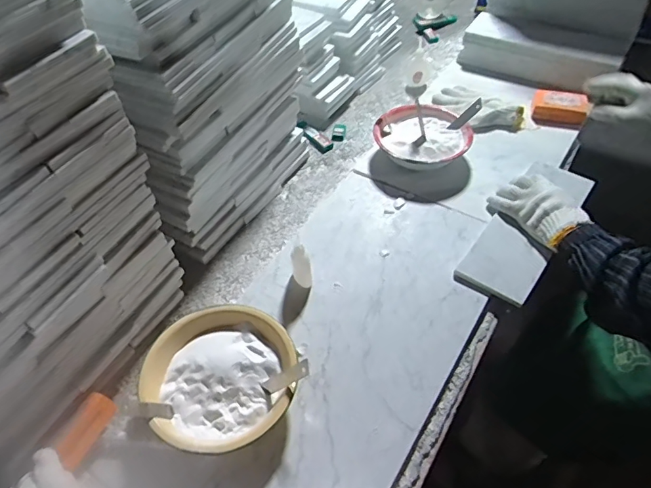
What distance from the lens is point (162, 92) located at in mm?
557

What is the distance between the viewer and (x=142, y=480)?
20.76 inches

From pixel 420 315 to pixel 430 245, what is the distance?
0.136 m

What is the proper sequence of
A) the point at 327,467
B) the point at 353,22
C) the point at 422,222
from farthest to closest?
the point at 353,22
the point at 422,222
the point at 327,467

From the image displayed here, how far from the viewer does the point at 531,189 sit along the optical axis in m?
0.745

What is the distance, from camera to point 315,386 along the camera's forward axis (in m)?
0.562

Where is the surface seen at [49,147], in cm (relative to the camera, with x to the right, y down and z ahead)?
(-26.6, -9.3, 44.8)

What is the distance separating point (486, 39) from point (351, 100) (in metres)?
0.312

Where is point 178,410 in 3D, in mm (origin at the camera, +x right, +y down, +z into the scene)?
(-178, 201, 553)

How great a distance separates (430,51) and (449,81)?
189 mm

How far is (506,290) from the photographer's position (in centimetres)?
66.3

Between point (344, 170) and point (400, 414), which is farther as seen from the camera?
point (344, 170)

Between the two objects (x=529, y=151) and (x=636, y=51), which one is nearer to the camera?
(x=529, y=151)

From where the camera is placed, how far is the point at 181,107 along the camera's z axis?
577 millimetres

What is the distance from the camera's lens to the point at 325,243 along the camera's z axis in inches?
29.13

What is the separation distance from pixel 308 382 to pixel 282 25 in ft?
1.728

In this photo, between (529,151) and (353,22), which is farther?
(353,22)

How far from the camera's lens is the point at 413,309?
2.114ft

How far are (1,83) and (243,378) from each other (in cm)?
38.7

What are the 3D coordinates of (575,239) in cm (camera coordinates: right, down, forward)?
(33.2, -0.6, 64.6)

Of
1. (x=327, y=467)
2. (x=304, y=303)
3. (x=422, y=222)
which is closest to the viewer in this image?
(x=327, y=467)

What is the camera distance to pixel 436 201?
80.3 cm

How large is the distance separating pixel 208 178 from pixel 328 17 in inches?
20.77
